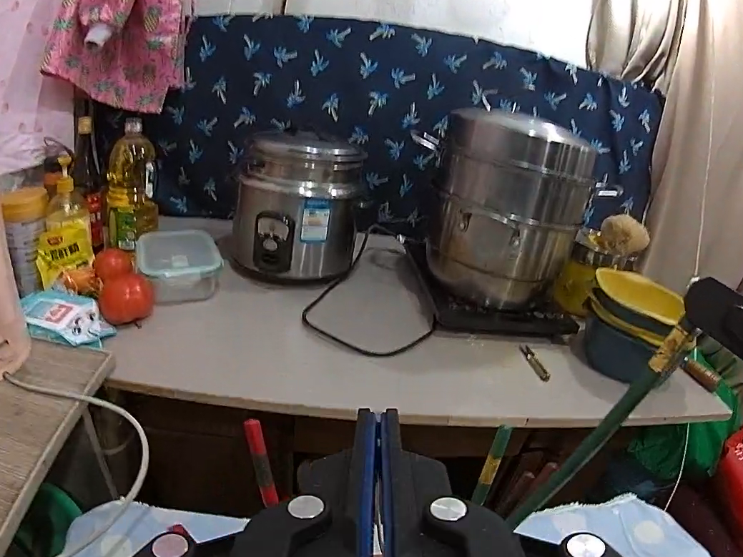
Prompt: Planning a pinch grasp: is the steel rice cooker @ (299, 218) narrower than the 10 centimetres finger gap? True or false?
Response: false

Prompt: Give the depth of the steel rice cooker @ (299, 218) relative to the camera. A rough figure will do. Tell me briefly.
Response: The estimated depth of the steel rice cooker @ (299, 218) from the camera is 73 centimetres.

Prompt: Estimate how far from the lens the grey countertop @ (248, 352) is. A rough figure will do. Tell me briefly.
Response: From the viewpoint of this photo, the grey countertop @ (248, 352) is 61 centimetres away.

